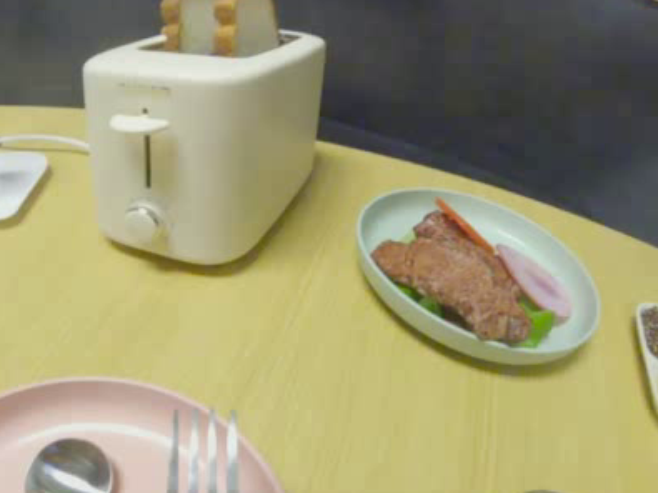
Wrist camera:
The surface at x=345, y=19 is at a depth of 64.1 cm.
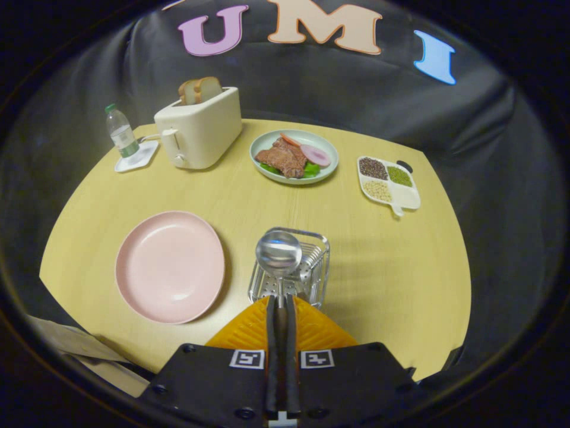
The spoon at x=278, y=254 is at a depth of 17.6 cm.
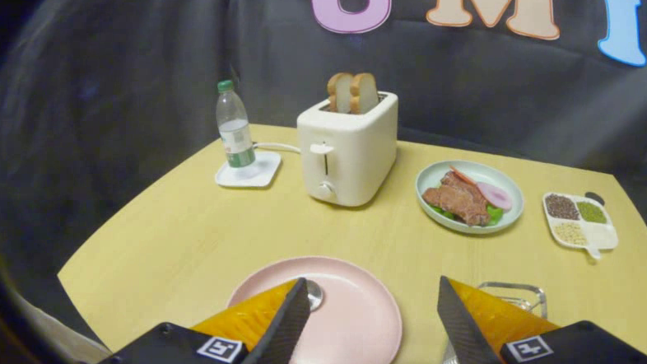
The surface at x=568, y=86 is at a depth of 42.1 cm.
